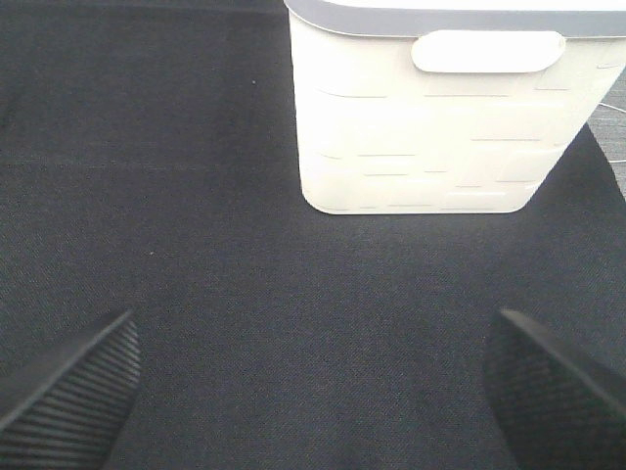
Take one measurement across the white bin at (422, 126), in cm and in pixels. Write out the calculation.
Real span ≈ 21.5 cm
Opposite edges: (295, 107), (596, 107)
Apparent span = 596 - 295 = 301 px
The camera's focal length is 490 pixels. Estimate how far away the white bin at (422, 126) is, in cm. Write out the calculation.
Depth = focal length · real span / apparent span = 490 · 21.5 / 301 = 35.0 cm
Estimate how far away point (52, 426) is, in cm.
8.2
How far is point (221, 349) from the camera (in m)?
0.37
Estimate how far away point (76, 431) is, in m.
0.09
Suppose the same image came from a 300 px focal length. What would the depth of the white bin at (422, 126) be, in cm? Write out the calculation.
Depth = focal length · real span / apparent span = 300 · 21.5 / 301 = 21.4 cm
